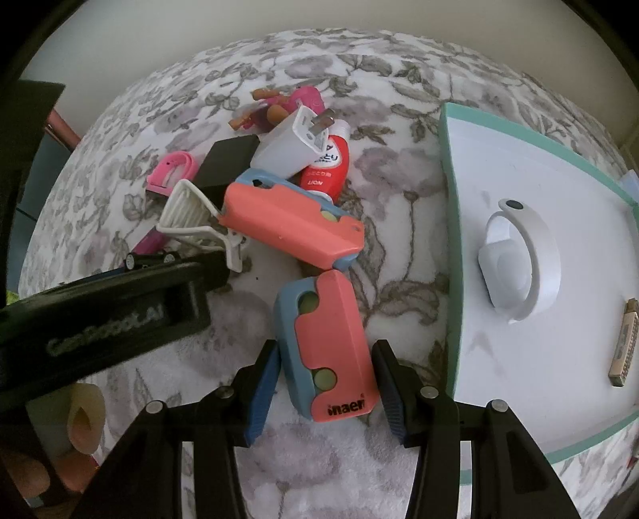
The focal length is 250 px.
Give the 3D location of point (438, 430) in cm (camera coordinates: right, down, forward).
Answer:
(3.4, 4.4, 5.7)

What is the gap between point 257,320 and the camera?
0.441 feet

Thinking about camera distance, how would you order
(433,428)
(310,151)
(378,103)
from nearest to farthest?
(433,428) < (310,151) < (378,103)

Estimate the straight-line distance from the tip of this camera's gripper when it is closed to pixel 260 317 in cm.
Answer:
4.0

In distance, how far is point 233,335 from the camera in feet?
0.44

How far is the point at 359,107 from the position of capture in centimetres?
16.9

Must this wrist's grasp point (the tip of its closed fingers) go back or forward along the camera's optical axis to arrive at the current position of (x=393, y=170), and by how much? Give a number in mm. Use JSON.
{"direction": "forward", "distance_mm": 19}

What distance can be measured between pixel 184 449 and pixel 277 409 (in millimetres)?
77

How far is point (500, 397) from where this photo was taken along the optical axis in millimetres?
101

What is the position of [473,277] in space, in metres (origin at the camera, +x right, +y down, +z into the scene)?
(0.084, -0.002, 0.120)

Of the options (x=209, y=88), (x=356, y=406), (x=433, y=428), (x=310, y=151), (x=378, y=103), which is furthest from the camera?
(x=209, y=88)

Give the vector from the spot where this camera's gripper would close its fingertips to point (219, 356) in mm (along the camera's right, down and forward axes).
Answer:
(-63, 8, 2)

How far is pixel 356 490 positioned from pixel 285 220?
0.15 metres

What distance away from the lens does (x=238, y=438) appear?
6.2cm

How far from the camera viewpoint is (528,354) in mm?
103

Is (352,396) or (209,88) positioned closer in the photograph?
(352,396)

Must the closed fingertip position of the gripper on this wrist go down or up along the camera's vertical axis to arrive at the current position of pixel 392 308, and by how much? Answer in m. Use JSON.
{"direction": "up", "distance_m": 0.023}

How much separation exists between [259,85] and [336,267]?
237 millimetres

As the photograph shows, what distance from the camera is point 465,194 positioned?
0.13m

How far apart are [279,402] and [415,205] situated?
13.9 cm

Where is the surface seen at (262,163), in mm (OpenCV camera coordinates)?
(-37, -72, 133)

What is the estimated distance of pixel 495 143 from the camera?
13.7cm

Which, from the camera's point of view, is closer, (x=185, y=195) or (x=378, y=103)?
(x=185, y=195)

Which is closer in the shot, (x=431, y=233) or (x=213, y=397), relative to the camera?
(x=213, y=397)

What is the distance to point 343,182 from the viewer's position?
0.458 ft

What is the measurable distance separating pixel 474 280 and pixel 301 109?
14.3cm

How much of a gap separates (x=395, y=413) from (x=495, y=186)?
158 millimetres
